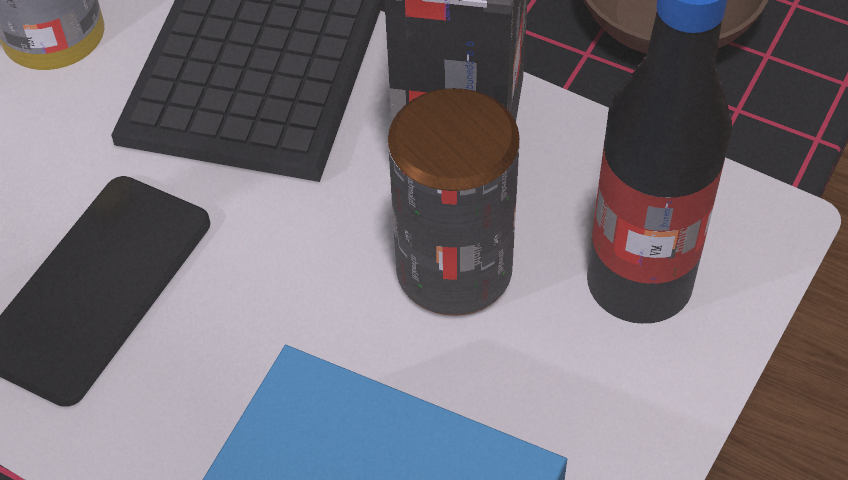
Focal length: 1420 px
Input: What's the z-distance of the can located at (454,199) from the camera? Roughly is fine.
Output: Roughly 70 cm.
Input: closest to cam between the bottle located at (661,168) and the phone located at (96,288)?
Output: Looks like the bottle.
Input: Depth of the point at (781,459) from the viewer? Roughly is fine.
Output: That's 167 cm.
